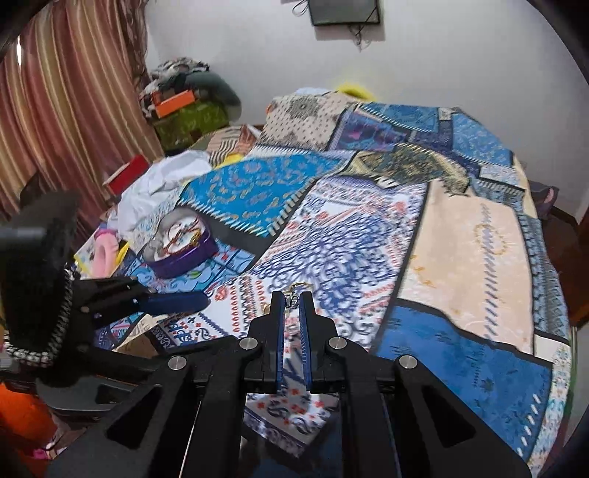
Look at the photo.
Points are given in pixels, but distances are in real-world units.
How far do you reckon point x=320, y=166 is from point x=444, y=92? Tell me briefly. Estimated: 1.18m.
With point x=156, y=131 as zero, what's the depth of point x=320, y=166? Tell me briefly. Approximately -1.02m.
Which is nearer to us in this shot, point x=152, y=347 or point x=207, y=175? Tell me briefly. Point x=152, y=347, I think.
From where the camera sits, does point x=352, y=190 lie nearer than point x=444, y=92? yep
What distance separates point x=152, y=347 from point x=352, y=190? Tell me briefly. Just about 0.30m.
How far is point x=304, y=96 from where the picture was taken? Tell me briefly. Its depth is about 0.58m.
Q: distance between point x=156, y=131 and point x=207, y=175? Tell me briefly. Straight line: 1.58m.
